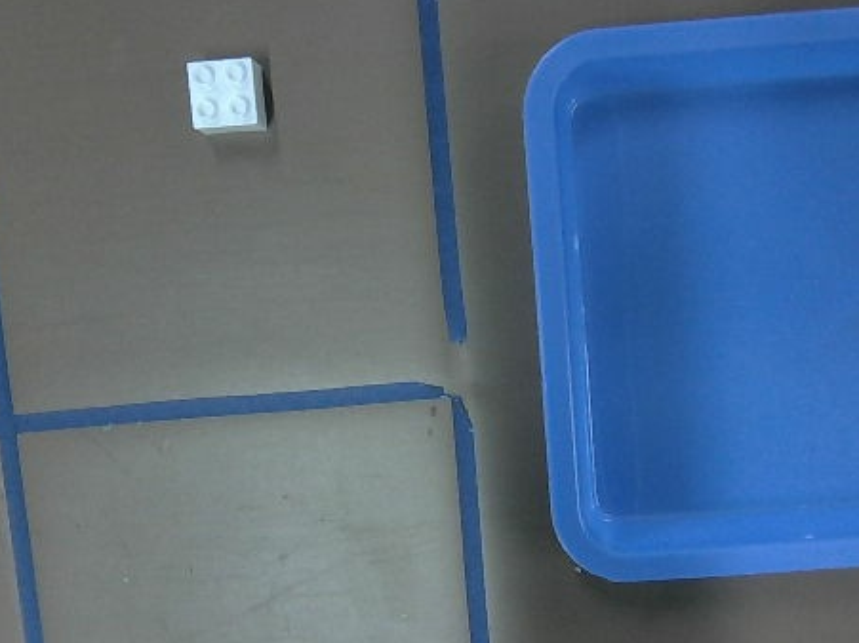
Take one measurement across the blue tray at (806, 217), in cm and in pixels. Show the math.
Real size ~ 26.4 cm
Edge pixels: (798, 14), (837, 566)
Size in the image = sqrt((837 - 798)**2 + (566 - 14)**2) = 553 px
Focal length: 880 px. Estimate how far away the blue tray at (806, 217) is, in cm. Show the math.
Distance = focal length * real size / size in the image = 880 * 26.4 / 553 = 42.0 cm
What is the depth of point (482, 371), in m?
0.46
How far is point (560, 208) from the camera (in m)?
0.42
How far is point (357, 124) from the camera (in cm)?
44.9
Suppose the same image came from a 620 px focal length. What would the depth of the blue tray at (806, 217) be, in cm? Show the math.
Distance = focal length * real size / size in the image = 620 * 26.4 / 553 = 29.6 cm
